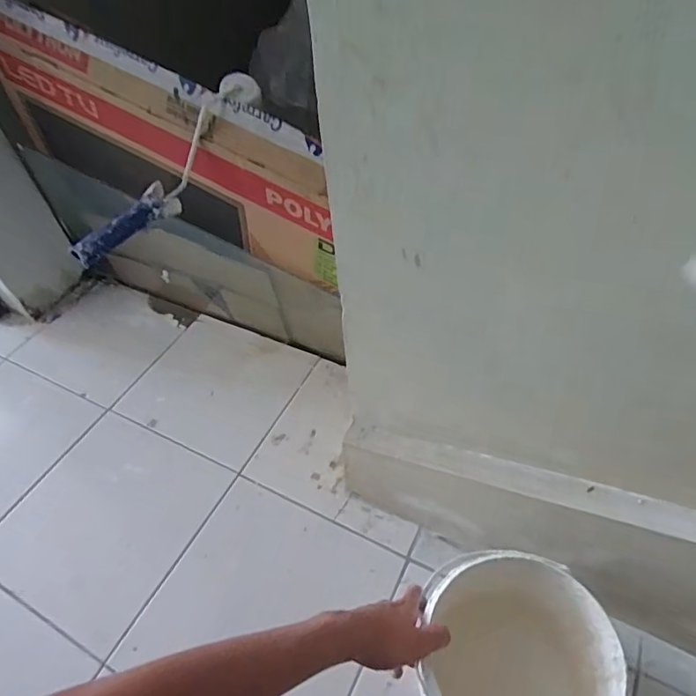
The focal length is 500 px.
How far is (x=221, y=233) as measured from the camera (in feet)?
3.117

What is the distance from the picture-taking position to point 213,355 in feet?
3.464

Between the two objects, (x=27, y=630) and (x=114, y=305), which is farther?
(x=114, y=305)

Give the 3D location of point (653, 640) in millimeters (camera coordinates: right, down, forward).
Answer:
(387, 371, 633)

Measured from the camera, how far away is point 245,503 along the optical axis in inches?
31.22

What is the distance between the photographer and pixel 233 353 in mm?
1061

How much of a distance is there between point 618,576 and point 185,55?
88.3 cm

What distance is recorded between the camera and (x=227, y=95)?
2.213 feet

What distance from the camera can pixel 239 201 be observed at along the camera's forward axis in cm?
76.6

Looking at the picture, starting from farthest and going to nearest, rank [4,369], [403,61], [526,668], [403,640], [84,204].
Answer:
[84,204], [4,369], [526,668], [403,640], [403,61]

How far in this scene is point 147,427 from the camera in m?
0.924

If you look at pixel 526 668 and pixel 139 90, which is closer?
pixel 526 668

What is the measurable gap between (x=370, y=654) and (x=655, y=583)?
1.206 feet

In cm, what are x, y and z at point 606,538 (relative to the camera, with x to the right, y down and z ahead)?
(30.2, 22.3, 58.4)

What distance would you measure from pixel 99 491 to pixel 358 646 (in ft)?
2.076

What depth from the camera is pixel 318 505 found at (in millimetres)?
779

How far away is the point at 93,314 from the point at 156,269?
198 mm

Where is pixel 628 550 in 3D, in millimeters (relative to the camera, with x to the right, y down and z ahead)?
(323, 233, 576)

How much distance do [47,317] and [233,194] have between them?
2.326 ft

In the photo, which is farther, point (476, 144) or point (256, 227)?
point (256, 227)

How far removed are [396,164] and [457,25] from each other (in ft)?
0.331

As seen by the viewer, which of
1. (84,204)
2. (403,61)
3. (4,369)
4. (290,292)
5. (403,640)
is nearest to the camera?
(403,61)

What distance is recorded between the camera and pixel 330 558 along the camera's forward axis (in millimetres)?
737
